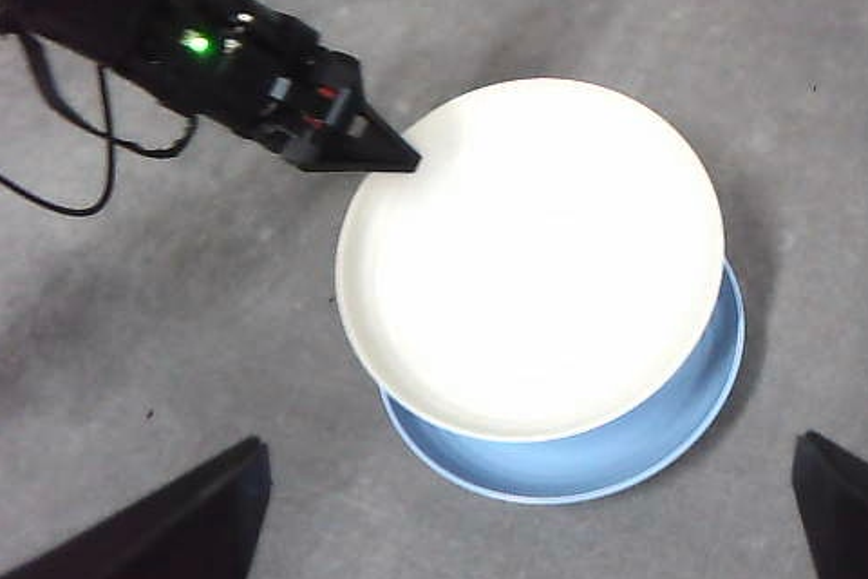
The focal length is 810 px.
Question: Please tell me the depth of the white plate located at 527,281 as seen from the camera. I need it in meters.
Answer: 0.430 meters

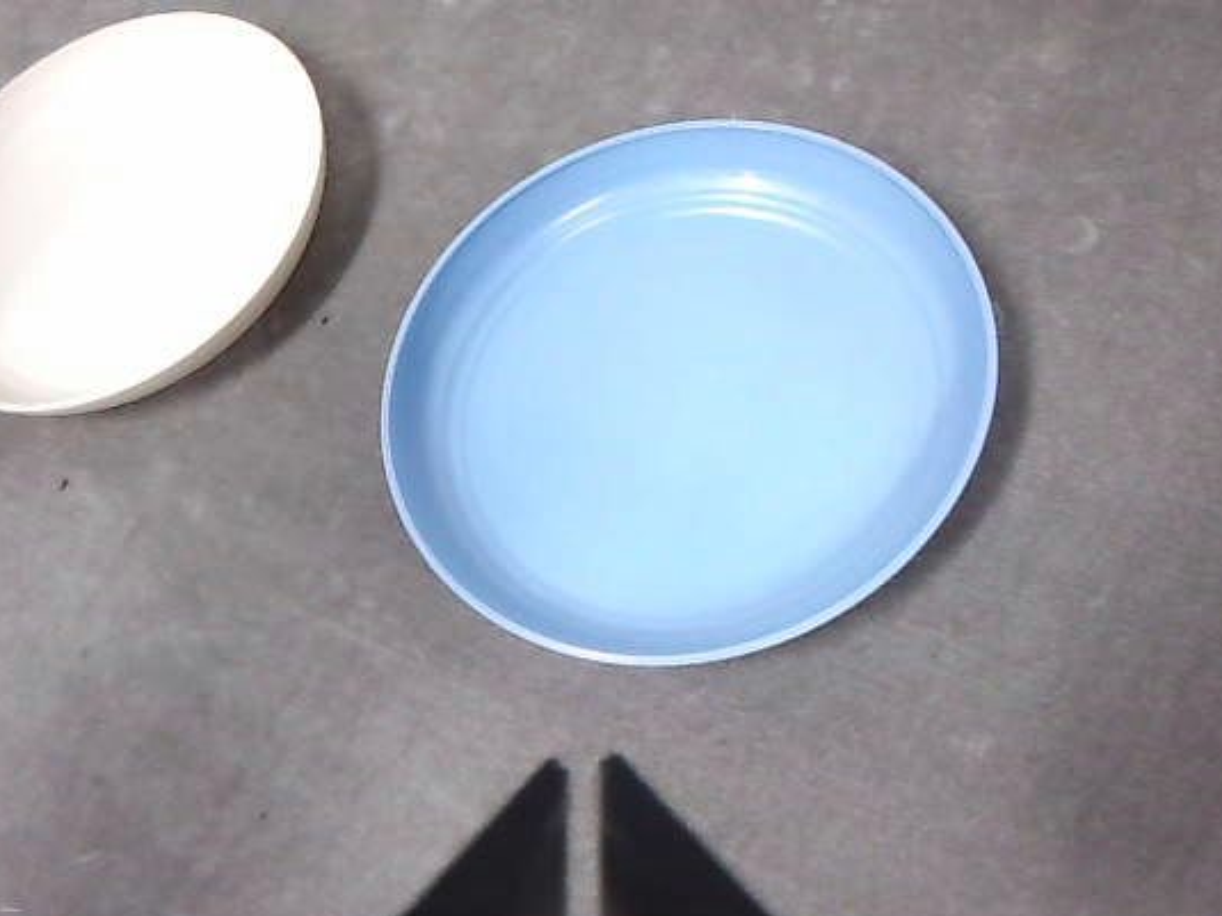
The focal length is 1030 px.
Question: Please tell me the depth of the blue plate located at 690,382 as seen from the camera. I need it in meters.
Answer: 0.354 meters

